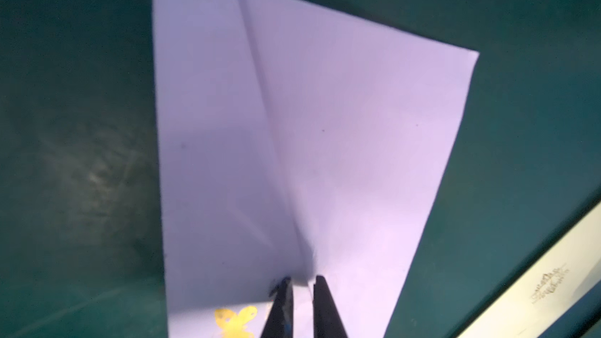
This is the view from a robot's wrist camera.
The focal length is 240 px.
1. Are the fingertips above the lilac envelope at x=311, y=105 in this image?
No.
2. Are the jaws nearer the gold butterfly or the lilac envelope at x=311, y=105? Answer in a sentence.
Of the two candidates, the gold butterfly and the lilac envelope, the one nearest the TCP is the gold butterfly.
